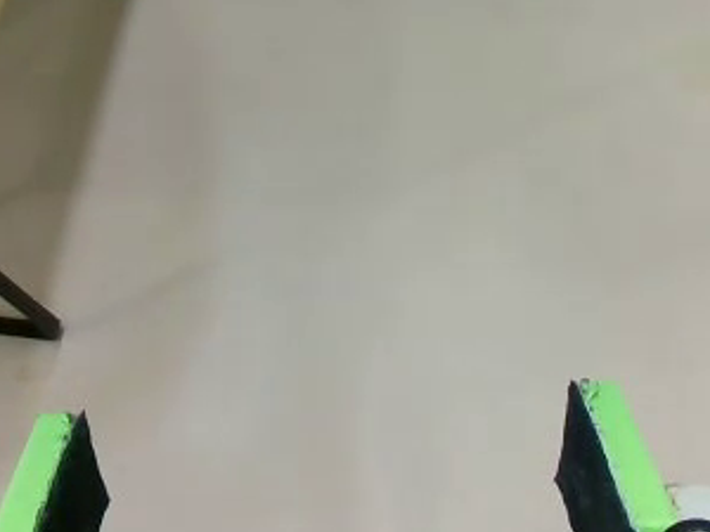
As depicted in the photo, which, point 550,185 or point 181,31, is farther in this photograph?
point 181,31

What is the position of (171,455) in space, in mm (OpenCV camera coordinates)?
(-95, 101, 440)

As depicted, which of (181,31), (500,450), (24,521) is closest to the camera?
(24,521)

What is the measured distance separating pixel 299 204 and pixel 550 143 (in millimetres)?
149

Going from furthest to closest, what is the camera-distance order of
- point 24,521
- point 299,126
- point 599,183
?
point 299,126 → point 599,183 → point 24,521

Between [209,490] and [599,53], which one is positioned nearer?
[209,490]

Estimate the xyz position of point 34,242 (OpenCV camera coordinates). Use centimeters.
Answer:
(-19.5, -1.2, 50.0)

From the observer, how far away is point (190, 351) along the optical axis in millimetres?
461

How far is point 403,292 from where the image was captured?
46.1 centimetres

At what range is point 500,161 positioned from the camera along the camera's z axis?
0.484 metres

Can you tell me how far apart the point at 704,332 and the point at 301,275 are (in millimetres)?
220

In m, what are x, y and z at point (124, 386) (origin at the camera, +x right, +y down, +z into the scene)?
(-0.125, 0.068, 0.458)

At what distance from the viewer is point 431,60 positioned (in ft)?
1.693

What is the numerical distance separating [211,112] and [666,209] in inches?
10.94

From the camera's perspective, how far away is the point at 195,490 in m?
0.431

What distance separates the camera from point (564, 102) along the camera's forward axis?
1.623ft

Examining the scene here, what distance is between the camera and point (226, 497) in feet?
1.403

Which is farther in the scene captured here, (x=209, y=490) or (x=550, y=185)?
(x=550, y=185)

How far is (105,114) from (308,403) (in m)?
0.234

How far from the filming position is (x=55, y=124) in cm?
53.4

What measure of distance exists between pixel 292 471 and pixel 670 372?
20.1 cm

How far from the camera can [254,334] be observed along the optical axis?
18.16 inches

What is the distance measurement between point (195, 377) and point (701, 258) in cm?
28.2
